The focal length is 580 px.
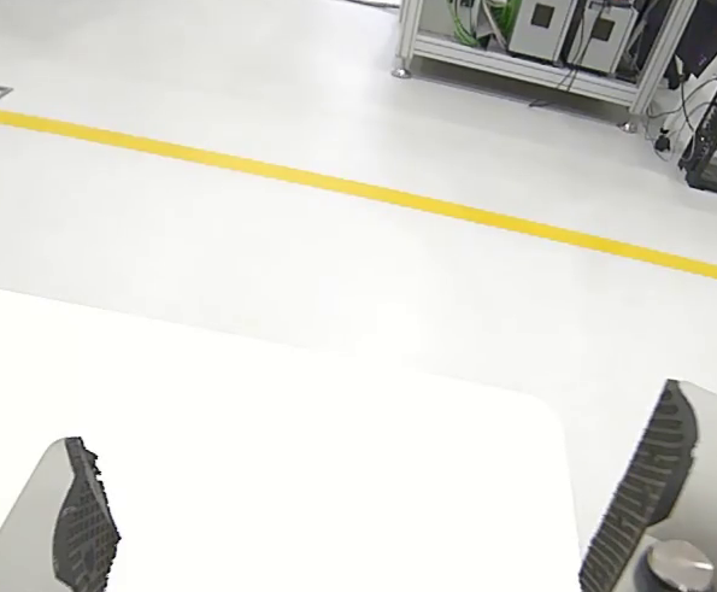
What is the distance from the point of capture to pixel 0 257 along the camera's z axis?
5.210 ft

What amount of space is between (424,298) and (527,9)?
170.2cm

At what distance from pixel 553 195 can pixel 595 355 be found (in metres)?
0.849

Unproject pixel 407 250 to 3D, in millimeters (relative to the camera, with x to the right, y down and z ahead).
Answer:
(132, -126, 1810)

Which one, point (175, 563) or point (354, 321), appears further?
point (354, 321)

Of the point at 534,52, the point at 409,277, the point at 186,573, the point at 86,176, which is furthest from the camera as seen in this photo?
the point at 534,52

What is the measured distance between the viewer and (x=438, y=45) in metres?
2.805

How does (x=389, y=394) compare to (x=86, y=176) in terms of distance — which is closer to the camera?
(x=389, y=394)

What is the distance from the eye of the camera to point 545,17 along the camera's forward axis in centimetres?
268.6

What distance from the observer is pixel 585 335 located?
1600 mm

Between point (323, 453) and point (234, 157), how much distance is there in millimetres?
1885

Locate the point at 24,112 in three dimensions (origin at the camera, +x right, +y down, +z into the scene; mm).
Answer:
(-1176, -623, 2204)

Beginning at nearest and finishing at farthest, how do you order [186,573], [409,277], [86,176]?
1. [186,573]
2. [409,277]
3. [86,176]

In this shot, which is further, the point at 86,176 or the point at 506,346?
the point at 86,176

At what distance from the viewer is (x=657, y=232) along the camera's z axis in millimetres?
2112

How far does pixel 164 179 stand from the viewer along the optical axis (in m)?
1.964

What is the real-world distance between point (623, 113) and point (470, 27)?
34.68 inches

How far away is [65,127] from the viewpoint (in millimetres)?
2158

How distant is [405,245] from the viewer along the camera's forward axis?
1829 mm

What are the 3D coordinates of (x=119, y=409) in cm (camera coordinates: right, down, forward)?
(-16.4, 7.7, 39.0)

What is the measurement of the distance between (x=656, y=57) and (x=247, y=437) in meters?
2.927

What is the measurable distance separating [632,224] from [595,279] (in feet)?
1.462

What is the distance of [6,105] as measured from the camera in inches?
88.16
